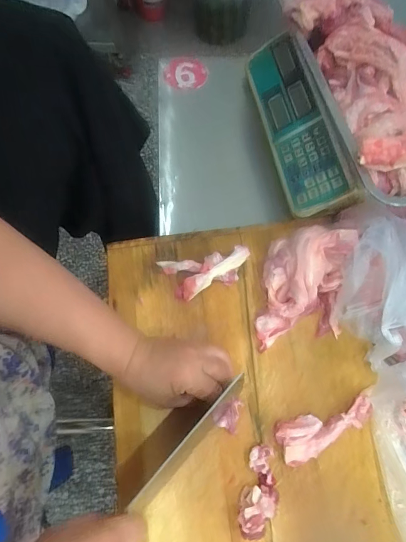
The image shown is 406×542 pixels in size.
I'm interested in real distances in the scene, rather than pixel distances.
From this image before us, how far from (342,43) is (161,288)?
1.260 ft

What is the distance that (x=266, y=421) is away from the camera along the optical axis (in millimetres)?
421

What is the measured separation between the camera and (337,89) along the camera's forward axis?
461mm

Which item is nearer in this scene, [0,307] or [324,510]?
[0,307]

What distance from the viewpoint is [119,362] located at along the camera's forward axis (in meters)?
0.372

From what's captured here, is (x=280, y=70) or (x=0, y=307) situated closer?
(x=0, y=307)

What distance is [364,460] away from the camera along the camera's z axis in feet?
1.339

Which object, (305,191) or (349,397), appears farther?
(305,191)

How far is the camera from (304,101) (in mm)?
537

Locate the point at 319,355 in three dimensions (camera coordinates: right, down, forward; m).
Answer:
(0.148, 0.107, 0.451)

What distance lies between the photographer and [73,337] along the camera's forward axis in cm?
34.7

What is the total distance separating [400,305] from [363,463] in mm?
192

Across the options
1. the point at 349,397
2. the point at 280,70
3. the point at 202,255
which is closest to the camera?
the point at 349,397

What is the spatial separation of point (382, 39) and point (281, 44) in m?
0.194

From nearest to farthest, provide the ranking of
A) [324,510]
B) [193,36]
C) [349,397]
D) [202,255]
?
[324,510] < [349,397] < [202,255] < [193,36]

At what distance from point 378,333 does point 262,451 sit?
0.190 meters

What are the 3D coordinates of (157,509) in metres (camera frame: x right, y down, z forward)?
(-0.050, 0.261, 0.389)

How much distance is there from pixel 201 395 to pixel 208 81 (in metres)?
0.523

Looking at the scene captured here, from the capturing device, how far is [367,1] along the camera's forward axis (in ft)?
1.554

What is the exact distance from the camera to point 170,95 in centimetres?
62.7

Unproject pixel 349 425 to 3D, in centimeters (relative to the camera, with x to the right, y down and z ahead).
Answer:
(17.0, 17.9, 41.2)

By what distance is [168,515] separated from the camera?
0.388 metres

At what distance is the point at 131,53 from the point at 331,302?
110.8 cm
